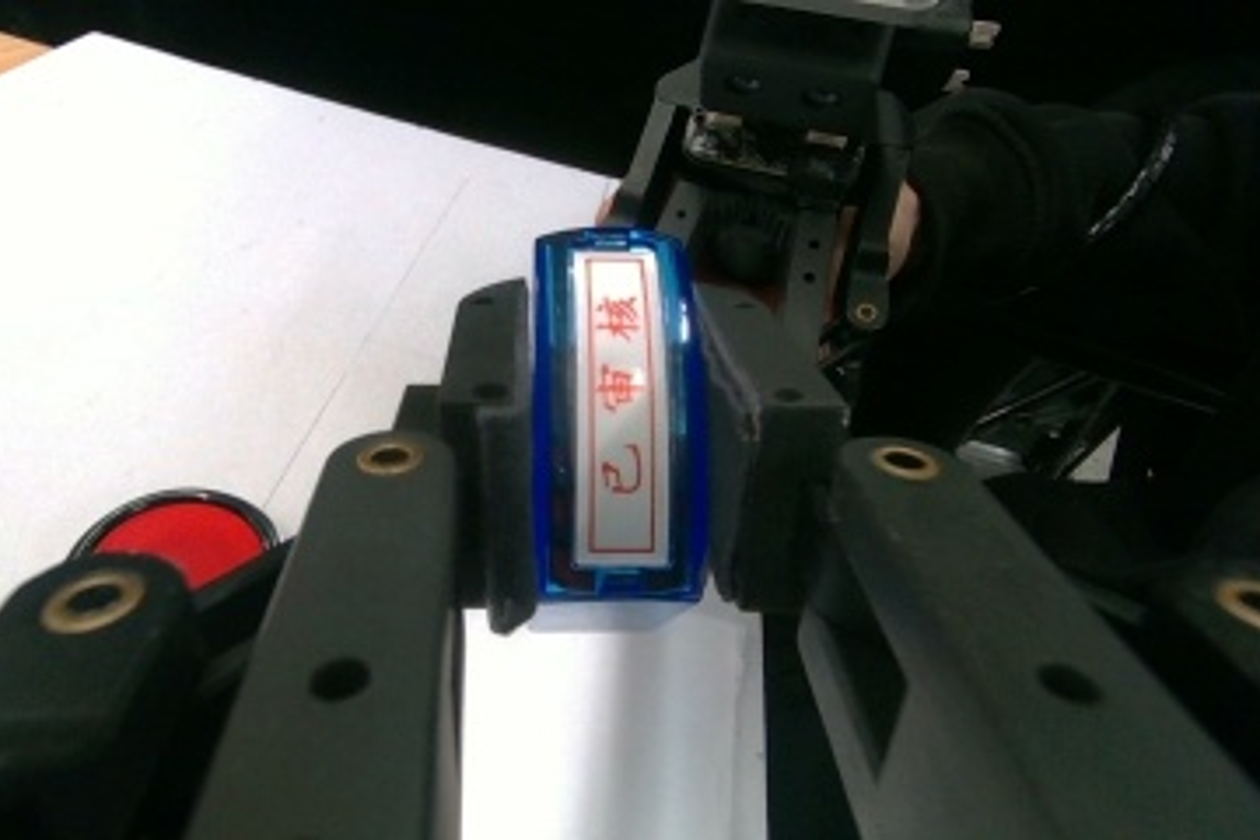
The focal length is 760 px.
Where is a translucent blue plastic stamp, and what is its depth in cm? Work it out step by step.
Pixel: (617, 348)
Opposite edges: (619, 229), (619, 624)
Size in the image = 624 - 229 = 395 px
Actual size ≈ 5.7 cm
Depth = focal length * actual size / size in the image = 760 * 5.7 / 395 = 11.0 cm
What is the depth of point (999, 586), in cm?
6.2
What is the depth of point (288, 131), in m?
0.505
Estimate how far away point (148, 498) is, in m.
0.265
